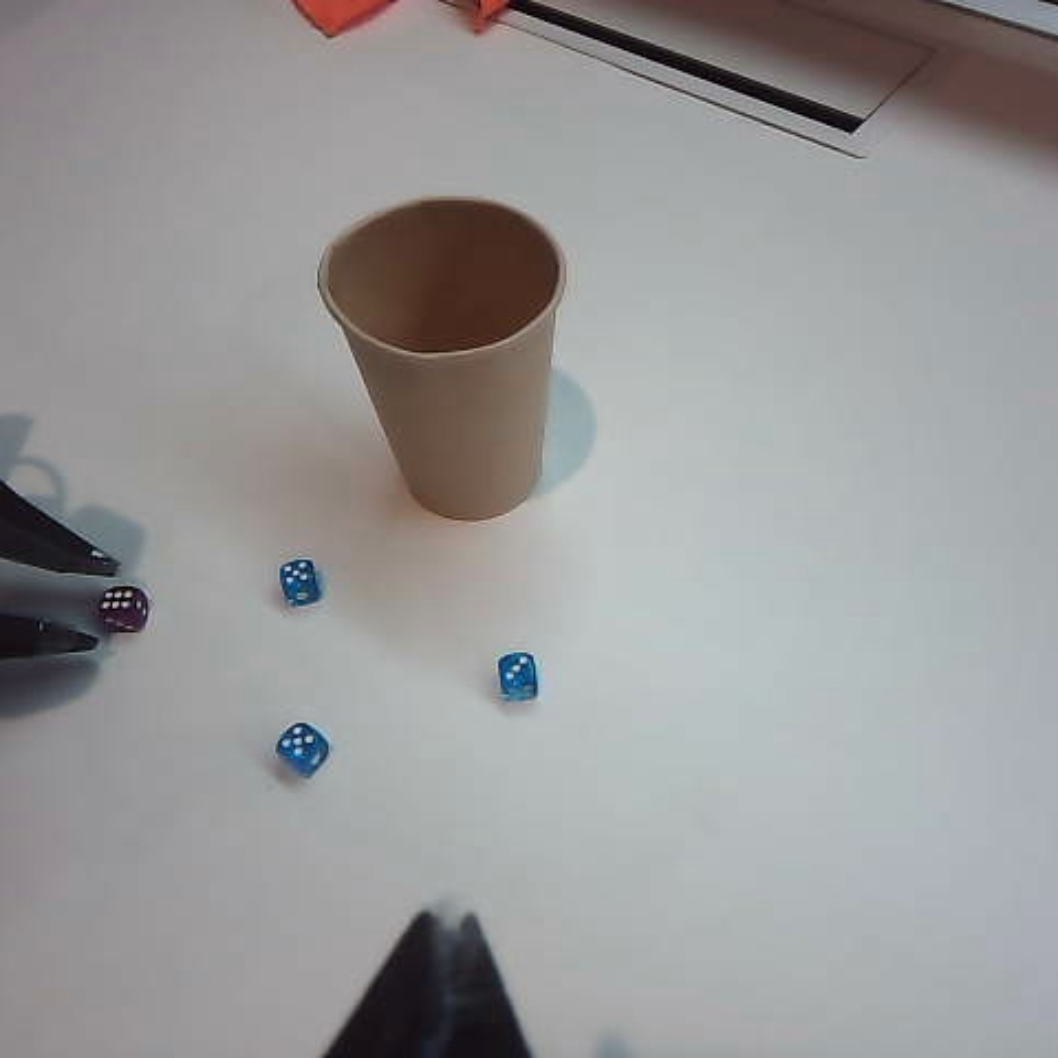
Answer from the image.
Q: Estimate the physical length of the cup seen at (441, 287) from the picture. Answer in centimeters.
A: 10.5cm.
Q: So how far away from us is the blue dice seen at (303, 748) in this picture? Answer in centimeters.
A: Its depth is about 30.5cm.
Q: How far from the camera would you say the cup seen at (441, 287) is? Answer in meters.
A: 0.351m or so.
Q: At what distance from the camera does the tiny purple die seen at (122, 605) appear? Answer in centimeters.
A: Depth: 33.8cm.
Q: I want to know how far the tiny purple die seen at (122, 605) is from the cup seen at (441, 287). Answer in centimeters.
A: Roughly 15.3cm.
